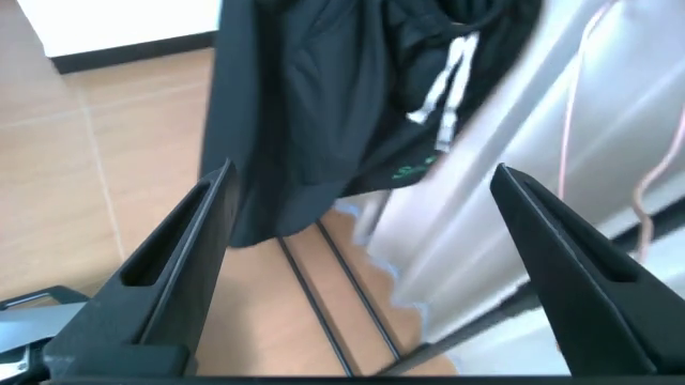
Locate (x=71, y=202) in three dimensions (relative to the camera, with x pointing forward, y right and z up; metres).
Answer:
(1.216, -0.950, -0.034)

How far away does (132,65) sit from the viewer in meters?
1.64

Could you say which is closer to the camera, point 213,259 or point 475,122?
point 213,259

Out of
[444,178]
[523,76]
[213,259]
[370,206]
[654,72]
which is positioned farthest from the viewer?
[370,206]

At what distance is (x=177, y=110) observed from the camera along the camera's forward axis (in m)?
1.53

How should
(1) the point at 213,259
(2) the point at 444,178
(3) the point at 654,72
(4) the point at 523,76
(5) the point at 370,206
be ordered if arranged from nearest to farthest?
1. (1) the point at 213,259
2. (3) the point at 654,72
3. (4) the point at 523,76
4. (2) the point at 444,178
5. (5) the point at 370,206

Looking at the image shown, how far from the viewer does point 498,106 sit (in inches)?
24.82

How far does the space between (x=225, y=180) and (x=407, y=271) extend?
1.09 meters

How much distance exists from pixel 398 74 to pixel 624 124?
323mm

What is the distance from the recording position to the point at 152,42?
5.327 ft

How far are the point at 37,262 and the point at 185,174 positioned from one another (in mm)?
537

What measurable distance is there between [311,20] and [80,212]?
1206 millimetres

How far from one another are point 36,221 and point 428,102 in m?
1.34

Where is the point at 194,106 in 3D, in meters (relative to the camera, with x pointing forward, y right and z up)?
(1.566, -0.655, 0.395)

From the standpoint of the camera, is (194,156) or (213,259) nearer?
(213,259)

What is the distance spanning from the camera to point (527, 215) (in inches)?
4.91

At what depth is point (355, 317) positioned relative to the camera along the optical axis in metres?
1.17

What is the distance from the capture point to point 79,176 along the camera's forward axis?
1.28 metres

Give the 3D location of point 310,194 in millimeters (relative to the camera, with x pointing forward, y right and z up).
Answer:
(632, -50, -2)

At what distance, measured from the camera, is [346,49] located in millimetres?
426

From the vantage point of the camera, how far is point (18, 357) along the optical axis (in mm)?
768

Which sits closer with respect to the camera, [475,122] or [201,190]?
[201,190]

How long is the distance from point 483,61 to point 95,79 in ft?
5.62
